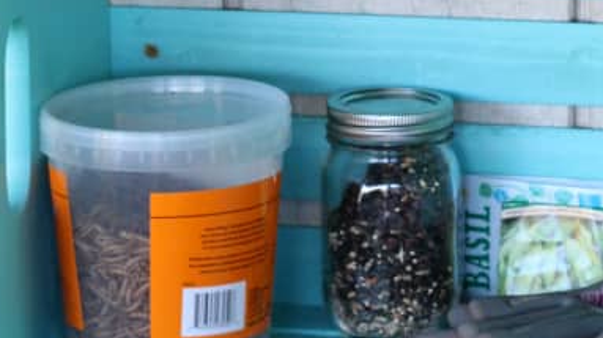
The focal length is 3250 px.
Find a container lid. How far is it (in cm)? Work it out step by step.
Location: (164, 123)
Endpoints: (41, 126), (287, 120)
Span in the image = √((287 - 41)² + (126 - 120)²) = 246 px
Actual span ≈ 13.5 cm
Distance from the camera = focal length · actual span / span in the image = 3250 · 13.5 / 246 = 178.4 cm
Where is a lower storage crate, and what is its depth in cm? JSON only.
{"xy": [514, 79], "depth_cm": 185.1}
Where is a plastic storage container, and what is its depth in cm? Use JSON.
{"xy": [167, 224], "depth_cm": 171.4}
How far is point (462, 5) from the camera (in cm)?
186.1
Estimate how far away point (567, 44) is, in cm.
184.3
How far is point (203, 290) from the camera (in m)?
1.726
